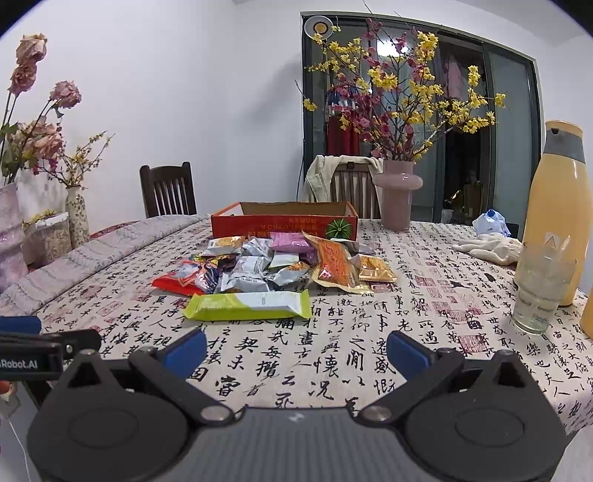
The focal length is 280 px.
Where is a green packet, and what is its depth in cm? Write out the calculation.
Position in the image: (225, 307)
Opposite edges: (183, 310), (310, 304)
Size in the image = sqrt((310 - 183)^2 + (310 - 304)^2) = 127 px
Physical size: about 15.7 cm
Distance = focal length * physical size / size in the image = 280 * 15.7 / 127 = 34.6 cm
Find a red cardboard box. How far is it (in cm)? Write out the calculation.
Position in the image: (320, 220)
Opposite edges: (211, 218), (357, 221)
Size in the image = sqrt((357 - 211)^2 + (221 - 218)^2) = 146 px
Physical size: about 32.3 cm
Distance = focal length * physical size / size in the image = 280 * 32.3 / 146 = 61.9 cm
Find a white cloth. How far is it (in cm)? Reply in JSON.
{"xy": [497, 248], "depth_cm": 49.4}
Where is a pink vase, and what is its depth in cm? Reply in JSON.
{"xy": [398, 181], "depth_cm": 68.7}
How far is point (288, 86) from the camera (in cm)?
187.3
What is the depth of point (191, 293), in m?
0.38
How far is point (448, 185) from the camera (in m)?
3.45
